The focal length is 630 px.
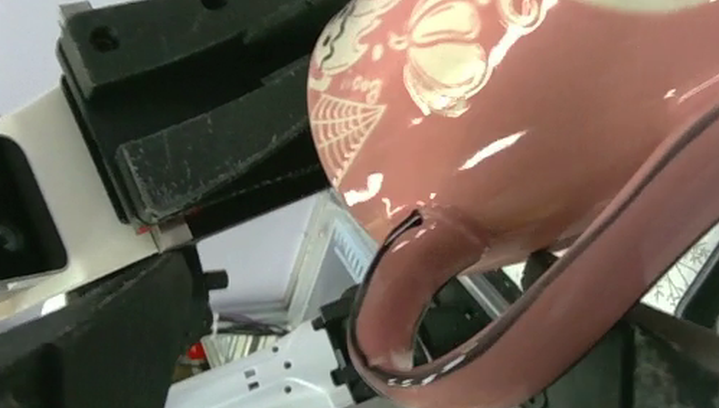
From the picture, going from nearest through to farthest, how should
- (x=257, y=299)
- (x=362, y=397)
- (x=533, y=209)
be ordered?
(x=533, y=209), (x=362, y=397), (x=257, y=299)

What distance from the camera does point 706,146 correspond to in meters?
0.084

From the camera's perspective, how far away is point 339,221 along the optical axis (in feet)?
2.550

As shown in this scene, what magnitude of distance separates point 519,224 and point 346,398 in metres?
0.403

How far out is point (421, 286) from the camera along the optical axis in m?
0.113

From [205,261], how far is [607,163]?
2.440 feet

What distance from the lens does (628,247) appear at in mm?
88

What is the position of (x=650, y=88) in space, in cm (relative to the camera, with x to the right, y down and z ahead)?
(4.3, -1.7, 9.2)

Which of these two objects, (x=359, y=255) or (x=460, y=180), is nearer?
(x=460, y=180)

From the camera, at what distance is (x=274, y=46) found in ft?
0.586

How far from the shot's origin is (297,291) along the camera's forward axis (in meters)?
0.874

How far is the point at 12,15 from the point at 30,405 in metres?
0.559

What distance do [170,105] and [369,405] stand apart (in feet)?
1.973

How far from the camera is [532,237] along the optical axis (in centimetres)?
11.4

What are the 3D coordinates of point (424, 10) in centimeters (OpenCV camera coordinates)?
(1.2, -3.5, 11.3)

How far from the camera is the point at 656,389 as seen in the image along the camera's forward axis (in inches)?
3.36

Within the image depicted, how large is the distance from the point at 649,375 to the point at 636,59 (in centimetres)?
4.5

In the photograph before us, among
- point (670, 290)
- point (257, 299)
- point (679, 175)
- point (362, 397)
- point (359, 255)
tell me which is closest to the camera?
point (679, 175)

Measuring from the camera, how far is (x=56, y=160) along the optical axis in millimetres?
174

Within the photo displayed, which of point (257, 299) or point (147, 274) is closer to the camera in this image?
point (147, 274)

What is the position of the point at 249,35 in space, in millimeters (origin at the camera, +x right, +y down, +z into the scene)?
(-30, -47, 172)

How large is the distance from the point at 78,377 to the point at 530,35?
8.7 centimetres

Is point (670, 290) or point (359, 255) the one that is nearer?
point (670, 290)
